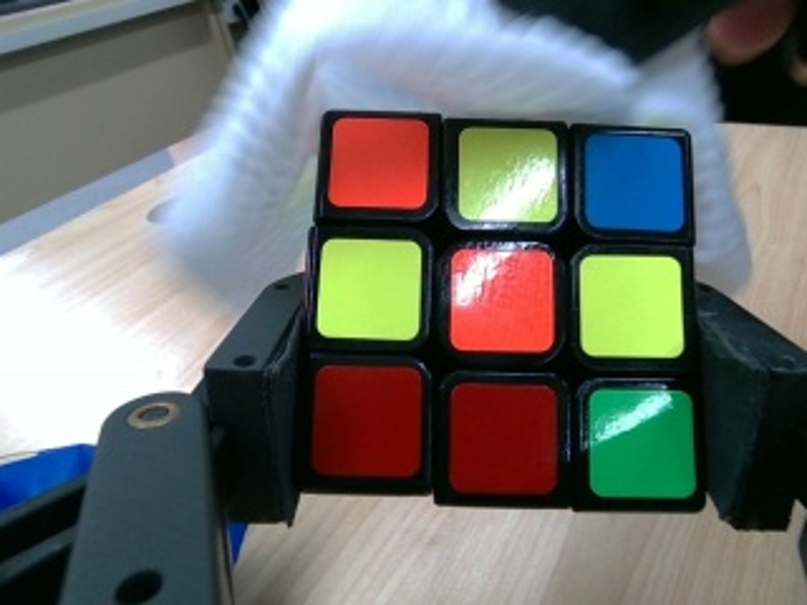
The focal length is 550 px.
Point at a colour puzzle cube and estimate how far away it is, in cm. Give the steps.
Location: (505, 323)
Opposite edges: (305, 304), (693, 319)
Apparent span = √((693 - 305)² + (319 - 304)²) = 388 px
Actual span ≈ 5.7 cm
Depth = focal length · actual span / apparent span = 550 · 5.7 / 388 = 8.1 cm
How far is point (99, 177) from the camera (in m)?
1.49
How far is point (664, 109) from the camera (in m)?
0.10
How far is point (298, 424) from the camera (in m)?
0.08
